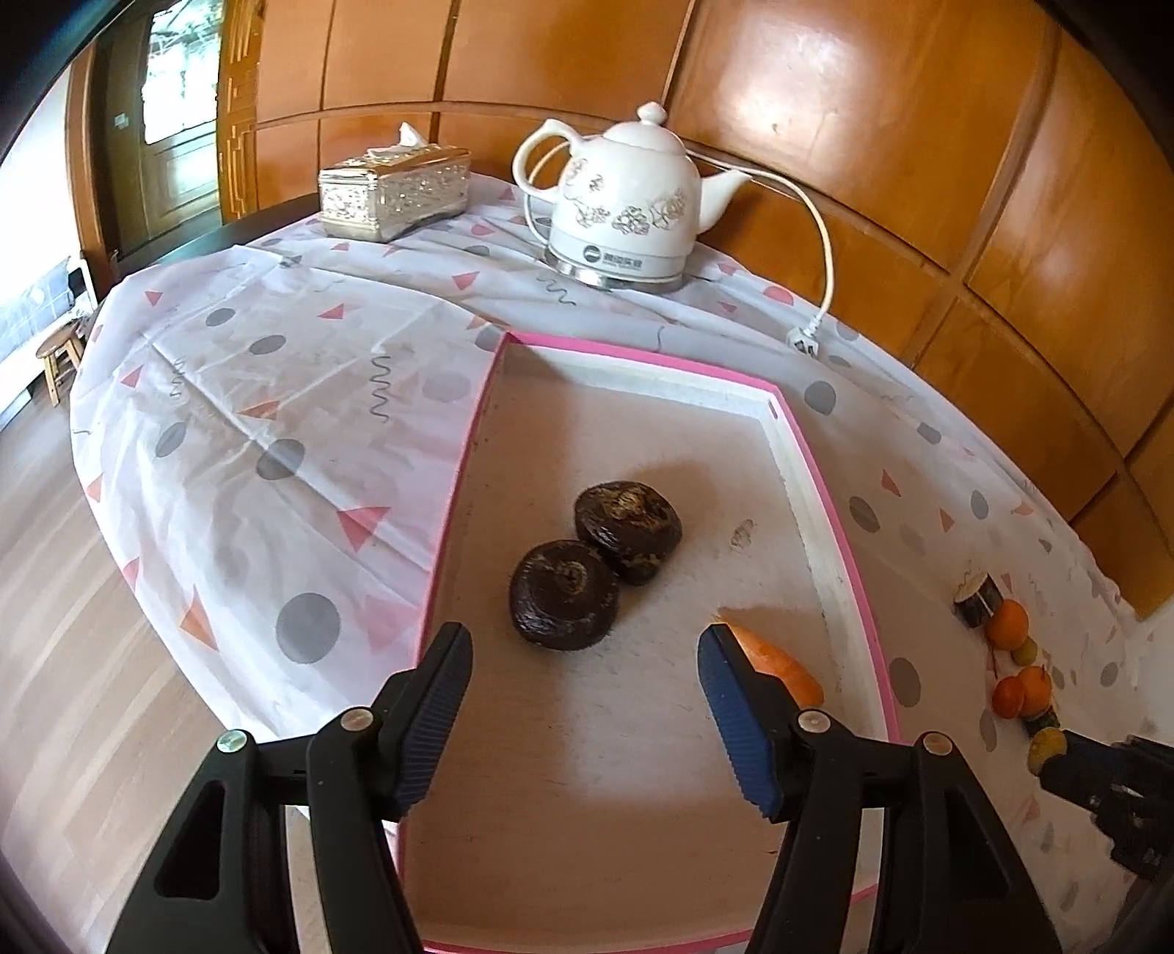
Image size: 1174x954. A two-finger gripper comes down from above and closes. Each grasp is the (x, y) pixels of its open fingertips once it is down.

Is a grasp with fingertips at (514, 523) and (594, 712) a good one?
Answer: Yes

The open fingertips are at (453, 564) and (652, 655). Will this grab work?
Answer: No

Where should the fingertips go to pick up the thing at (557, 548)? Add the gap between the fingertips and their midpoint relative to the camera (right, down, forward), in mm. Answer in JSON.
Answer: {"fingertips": [[486, 583], [636, 629]], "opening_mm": 64, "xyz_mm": [-9, 38, 178]}

